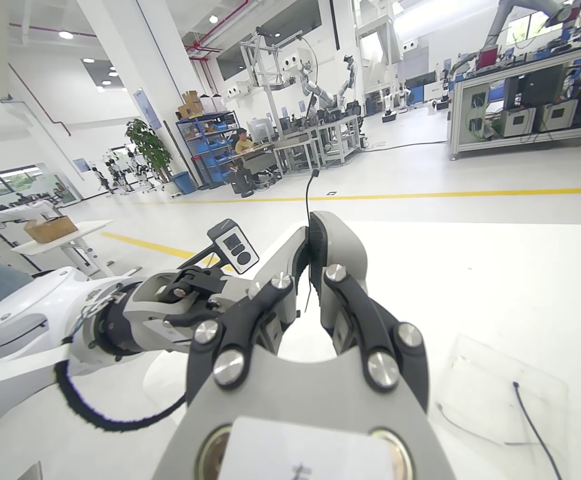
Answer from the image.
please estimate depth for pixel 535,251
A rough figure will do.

I'd estimate 40 cm.

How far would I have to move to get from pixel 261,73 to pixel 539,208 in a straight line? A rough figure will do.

About 440 cm apart.

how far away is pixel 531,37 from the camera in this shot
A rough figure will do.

Pixel 531,37 sits about 251 cm away.

